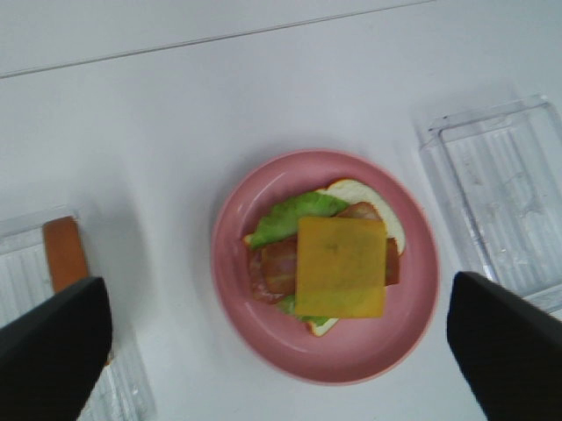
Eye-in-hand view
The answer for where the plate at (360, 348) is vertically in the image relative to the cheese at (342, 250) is down.
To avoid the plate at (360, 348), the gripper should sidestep left.
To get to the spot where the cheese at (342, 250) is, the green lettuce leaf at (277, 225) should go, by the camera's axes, 2.3 inches to the right, 0.8 inches down and 0.1 inches back.
